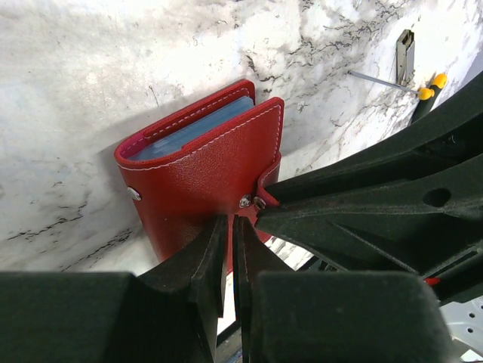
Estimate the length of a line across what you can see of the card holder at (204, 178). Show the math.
Physical size: about 7.7 cm
Edges: (141, 221), (280, 154)
Size in pixels = sqrt((280 - 141)^2 + (221 - 154)^2) = 154 px
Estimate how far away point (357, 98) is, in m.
0.243
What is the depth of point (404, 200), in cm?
11.9
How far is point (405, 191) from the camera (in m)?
0.121
